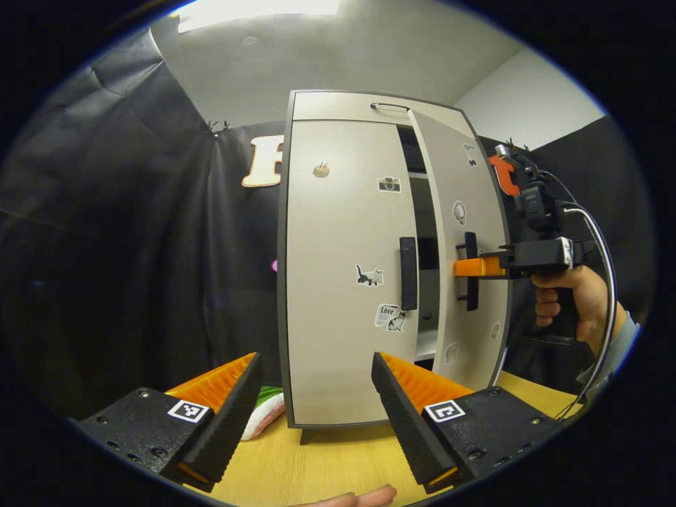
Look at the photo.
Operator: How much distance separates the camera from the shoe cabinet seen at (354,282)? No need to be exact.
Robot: The shoe cabinet seen at (354,282) sits 40 centimeters from the camera.
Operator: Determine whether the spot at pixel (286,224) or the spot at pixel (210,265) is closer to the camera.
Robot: Of the spot at pixel (286,224) and the spot at pixel (210,265), nearest the camera position is the spot at pixel (286,224).
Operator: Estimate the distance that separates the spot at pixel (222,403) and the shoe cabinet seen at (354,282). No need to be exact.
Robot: The distance from the spot at pixel (222,403) to the shoe cabinet seen at (354,282) is 34 centimeters.
